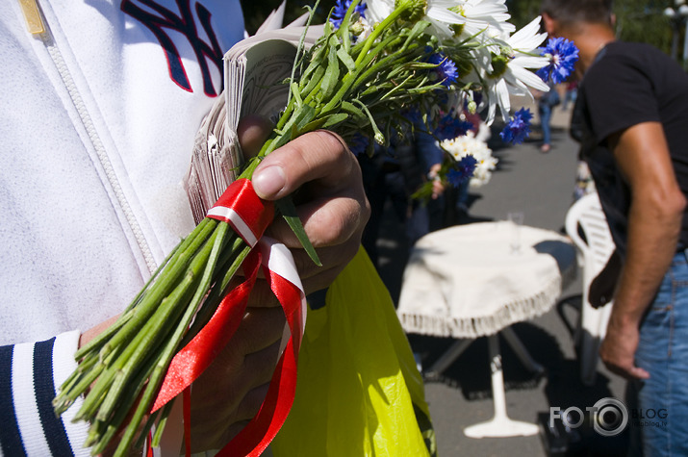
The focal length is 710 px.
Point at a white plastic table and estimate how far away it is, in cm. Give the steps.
Position in the image: (484, 296)
Endpoints: (467, 435), (494, 223)
Span in pixels = √((494 - 467)² + (435 - 223)²) = 214 px
Actual span ≈ 81.1 cm
Distance = focal length × actual span / span in pixels = 710 × 81.1 / 214 = 269.1 cm
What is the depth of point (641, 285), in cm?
170.6
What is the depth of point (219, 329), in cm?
105.2
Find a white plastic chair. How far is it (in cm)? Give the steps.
Position in the image: (591, 267)
Endpoints: (589, 194), (591, 383)
Span in pixels = √((591 - 589)² + (383 - 194)²) = 189 px
Actual span ≈ 80.9 cm
Distance = focal length × actual span / span in pixels = 710 × 80.9 / 189 = 303.9 cm
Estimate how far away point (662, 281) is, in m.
1.724
